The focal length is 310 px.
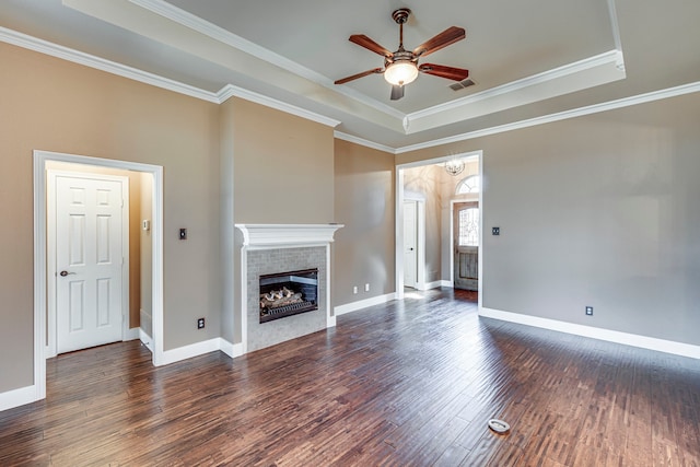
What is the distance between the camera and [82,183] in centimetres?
371

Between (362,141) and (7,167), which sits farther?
(362,141)

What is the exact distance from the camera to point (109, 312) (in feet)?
12.9

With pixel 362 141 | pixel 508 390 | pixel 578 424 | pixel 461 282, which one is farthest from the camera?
pixel 461 282

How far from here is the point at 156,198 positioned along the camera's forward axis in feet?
10.9

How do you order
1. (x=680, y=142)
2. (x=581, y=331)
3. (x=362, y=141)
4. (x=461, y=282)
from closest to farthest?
(x=680, y=142) < (x=581, y=331) < (x=362, y=141) < (x=461, y=282)

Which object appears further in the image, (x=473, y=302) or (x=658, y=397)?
(x=473, y=302)

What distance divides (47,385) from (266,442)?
7.77 ft

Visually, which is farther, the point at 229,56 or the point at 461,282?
the point at 461,282

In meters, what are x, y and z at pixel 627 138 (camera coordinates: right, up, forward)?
(3.49, 1.20, 3.88)

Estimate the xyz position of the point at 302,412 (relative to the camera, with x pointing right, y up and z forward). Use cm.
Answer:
(-39, -145, 249)

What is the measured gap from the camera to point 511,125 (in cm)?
473

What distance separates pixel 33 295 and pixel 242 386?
194 centimetres

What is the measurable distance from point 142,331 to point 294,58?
3901 mm

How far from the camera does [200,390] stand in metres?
2.83

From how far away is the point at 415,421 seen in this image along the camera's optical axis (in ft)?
7.77

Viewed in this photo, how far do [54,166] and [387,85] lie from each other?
4144 millimetres

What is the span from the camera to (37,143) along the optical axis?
2646 mm

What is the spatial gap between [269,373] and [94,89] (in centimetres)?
325

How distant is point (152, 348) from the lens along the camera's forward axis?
3.53 metres

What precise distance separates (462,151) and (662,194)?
2.60 m

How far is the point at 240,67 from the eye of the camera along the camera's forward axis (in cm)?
321

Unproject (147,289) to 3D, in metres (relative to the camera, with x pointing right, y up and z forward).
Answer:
(-2.56, -0.70, 3.89)
